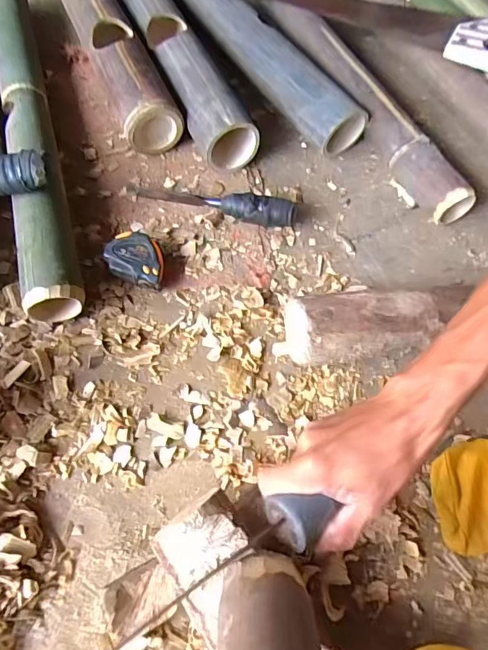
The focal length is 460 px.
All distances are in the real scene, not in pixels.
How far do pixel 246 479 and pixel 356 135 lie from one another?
0.462m

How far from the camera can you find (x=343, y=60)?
2.082ft

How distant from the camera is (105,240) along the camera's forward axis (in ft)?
1.788

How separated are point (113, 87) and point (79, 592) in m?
0.570

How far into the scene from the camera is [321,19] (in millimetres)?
671

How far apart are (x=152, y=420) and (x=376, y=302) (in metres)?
0.256

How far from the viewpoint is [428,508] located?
1.515 feet

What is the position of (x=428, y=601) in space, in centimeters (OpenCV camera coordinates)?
(15.9, 23.9, 43.2)

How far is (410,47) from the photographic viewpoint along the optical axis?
0.663 metres

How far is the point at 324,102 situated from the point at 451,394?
0.428 meters

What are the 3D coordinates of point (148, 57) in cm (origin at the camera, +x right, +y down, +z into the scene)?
(-13.4, -37.7, 60.9)

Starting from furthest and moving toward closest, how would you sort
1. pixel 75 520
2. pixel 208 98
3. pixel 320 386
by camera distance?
pixel 208 98 > pixel 320 386 > pixel 75 520

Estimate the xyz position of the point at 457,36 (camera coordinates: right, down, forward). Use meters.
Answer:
(0.291, -0.395, 0.615)

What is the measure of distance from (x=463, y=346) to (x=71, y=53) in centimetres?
71.9

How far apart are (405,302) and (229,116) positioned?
0.301 m

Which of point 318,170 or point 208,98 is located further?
point 318,170

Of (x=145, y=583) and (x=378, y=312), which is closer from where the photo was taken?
(x=145, y=583)

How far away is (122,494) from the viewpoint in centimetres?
44.2

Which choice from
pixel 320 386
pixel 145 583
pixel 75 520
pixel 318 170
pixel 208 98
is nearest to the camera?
pixel 145 583

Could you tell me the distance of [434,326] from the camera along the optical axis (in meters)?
0.474

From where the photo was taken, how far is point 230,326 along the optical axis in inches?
20.50

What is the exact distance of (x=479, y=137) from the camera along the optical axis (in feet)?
2.055

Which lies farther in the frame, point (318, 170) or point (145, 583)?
point (318, 170)
